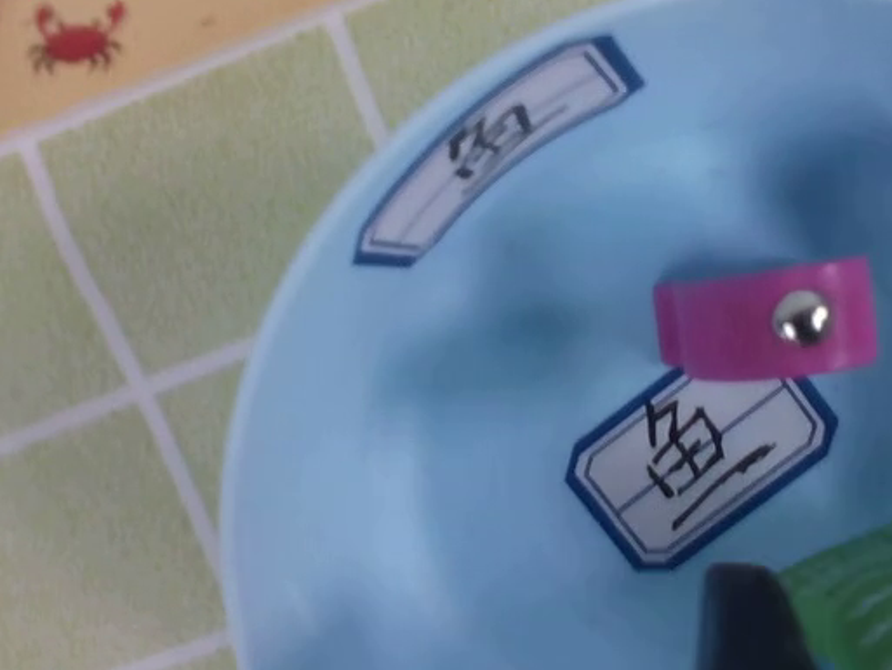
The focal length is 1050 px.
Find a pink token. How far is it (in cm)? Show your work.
Pixel: (765, 315)
Opposite edges: (760, 273), (774, 378)
Apparent size = √((774 - 760)² + (378 - 273)²) = 106 px
Actual size ≈ 1.2 cm
Depth = focal length × actual size / apparent size = 1050 × 1.2 / 106 = 11.9 cm
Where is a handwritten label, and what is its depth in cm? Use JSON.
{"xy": [698, 465], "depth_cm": 16.1}
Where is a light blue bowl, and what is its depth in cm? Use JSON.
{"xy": [400, 569], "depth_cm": 15.5}
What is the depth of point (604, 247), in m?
0.155
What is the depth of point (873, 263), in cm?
15.5
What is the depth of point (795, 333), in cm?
11.9
